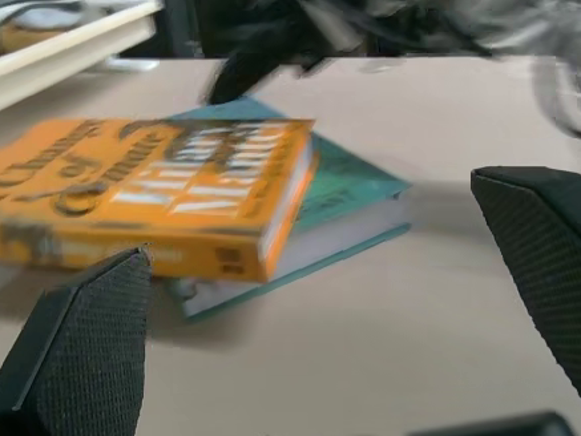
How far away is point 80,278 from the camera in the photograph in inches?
3.29

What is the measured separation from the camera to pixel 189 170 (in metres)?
0.301

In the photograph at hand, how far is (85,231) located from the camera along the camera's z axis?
0.841 feet

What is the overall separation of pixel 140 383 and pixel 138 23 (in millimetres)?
590

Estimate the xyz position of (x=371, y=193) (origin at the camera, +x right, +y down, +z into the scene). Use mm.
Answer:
(57, -18, 377)

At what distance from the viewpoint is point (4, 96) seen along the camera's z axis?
1.376 ft

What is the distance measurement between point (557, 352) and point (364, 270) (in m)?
0.246

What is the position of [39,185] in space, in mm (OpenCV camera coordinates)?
(-146, -19, 296)

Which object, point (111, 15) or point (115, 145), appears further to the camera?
point (111, 15)

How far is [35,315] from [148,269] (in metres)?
0.035

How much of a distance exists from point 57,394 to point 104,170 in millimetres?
259

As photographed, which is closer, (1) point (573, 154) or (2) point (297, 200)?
(2) point (297, 200)

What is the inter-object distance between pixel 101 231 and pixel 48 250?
1.47 inches

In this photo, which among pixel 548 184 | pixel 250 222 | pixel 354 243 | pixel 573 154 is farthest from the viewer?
pixel 573 154

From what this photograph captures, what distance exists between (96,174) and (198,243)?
9.8 centimetres

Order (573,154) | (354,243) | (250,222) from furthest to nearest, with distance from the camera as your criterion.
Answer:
(573,154), (354,243), (250,222)

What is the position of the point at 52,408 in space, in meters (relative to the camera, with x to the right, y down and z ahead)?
(-0.030, 0.024, 0.065)

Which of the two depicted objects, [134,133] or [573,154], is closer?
[134,133]

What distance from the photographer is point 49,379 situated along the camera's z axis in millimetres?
66

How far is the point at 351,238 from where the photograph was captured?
0.352m

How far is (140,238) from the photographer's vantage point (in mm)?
252

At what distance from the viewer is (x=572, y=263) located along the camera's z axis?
74 mm

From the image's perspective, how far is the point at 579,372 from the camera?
0.258 ft
